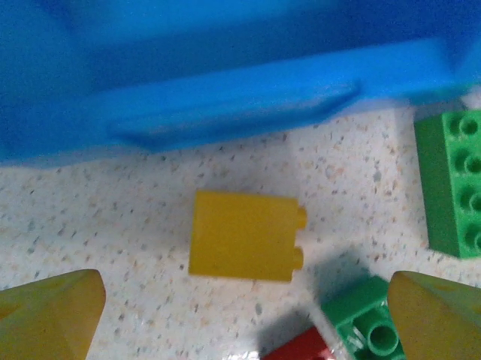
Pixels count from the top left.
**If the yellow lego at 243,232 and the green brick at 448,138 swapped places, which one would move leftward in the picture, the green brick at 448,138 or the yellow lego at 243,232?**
the green brick

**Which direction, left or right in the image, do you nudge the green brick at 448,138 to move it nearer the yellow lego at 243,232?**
left

